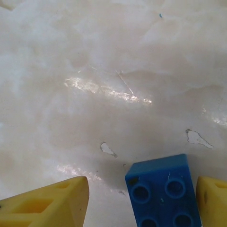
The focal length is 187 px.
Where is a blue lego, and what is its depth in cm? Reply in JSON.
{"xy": [162, 191], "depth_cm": 8.8}
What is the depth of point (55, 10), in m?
0.110
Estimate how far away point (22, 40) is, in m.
0.116
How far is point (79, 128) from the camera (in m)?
0.114
